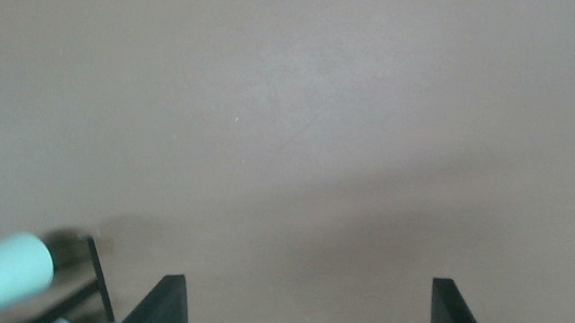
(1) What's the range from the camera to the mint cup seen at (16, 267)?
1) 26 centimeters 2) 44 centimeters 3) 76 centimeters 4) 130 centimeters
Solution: 2
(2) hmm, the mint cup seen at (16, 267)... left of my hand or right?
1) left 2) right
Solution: 1
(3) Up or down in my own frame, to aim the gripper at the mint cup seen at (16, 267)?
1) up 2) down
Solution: 2
